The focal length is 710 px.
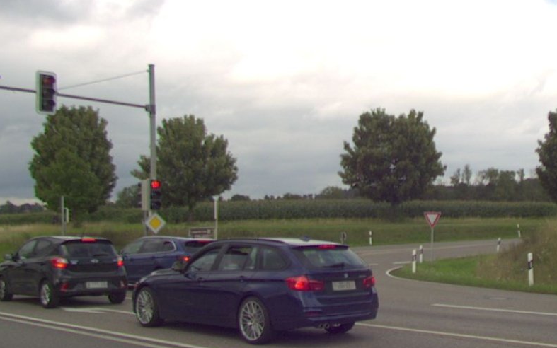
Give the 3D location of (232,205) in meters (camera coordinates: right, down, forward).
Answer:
(-4.74, 3.32, 77.21)

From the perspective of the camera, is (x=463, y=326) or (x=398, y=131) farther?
(x=398, y=131)

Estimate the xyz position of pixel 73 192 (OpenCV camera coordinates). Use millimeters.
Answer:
(-14885, 1381, 54751)

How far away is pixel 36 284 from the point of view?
50.9 ft

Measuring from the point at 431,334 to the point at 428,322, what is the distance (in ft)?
5.93

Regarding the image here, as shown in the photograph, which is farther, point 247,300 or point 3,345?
point 3,345

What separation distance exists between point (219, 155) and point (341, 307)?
53.3 m

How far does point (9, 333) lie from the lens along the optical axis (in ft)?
37.5

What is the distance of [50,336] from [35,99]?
14599 millimetres

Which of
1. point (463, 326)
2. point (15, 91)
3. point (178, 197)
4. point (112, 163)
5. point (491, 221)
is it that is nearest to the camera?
point (463, 326)

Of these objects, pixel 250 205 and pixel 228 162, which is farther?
pixel 250 205

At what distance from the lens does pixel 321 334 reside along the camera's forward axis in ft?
34.6

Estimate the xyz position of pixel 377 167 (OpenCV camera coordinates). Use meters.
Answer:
(9.76, -0.63, 68.34)

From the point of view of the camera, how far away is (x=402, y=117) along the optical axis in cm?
6292

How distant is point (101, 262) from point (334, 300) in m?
7.64

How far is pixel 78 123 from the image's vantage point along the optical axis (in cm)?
7724

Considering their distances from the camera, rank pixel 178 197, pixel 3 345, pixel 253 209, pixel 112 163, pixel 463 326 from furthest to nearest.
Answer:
pixel 112 163 > pixel 253 209 > pixel 178 197 > pixel 463 326 > pixel 3 345

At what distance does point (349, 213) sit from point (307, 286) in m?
66.1

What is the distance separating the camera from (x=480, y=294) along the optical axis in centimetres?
1868

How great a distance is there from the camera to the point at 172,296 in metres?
11.1

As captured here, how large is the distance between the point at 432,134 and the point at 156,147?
24.5 metres

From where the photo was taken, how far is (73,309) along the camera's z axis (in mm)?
15300

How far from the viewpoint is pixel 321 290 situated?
30.7 ft
